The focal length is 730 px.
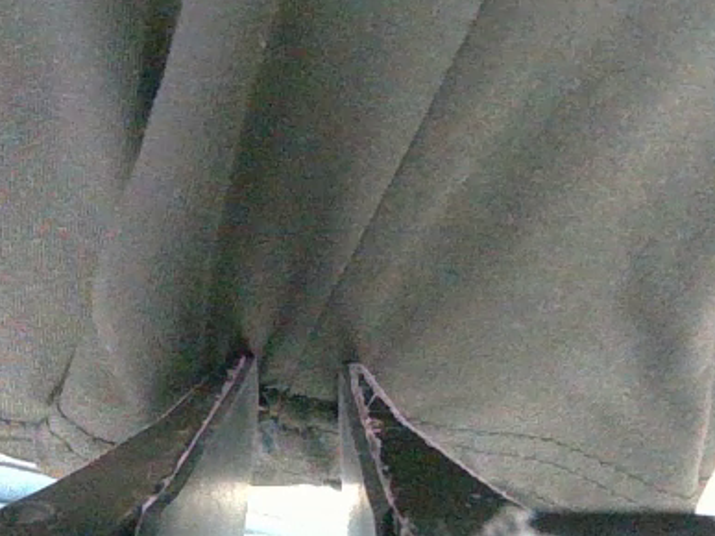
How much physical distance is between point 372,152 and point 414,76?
0.044 feet

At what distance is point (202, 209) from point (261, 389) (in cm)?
4.7

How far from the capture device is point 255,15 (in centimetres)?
9.9

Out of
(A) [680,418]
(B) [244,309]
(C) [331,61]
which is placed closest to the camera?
(C) [331,61]

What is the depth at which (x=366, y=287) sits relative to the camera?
0.436ft

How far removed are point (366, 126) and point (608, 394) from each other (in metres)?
0.08

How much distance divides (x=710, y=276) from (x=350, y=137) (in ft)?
0.24

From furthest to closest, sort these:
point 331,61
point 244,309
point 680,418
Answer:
1. point 680,418
2. point 244,309
3. point 331,61

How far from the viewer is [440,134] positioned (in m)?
0.12

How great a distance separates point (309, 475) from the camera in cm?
16.6

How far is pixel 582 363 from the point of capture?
0.15 m

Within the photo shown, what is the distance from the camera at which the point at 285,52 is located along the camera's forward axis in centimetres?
10.5

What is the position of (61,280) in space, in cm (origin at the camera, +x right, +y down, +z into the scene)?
(-5.1, 0.2, 12.3)

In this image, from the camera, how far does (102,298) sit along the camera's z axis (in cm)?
12.5

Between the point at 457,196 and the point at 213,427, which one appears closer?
the point at 213,427

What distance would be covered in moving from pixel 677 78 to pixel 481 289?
0.05 meters

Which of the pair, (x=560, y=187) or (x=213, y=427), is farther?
(x=560, y=187)

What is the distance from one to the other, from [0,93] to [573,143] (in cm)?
8.9

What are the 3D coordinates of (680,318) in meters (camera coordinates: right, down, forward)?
(0.062, 0.010, 0.143)

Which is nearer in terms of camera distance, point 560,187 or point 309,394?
point 560,187

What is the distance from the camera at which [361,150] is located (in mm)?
115

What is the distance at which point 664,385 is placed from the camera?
15.5cm

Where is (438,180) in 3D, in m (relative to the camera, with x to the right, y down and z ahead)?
(0.013, -0.014, 0.122)
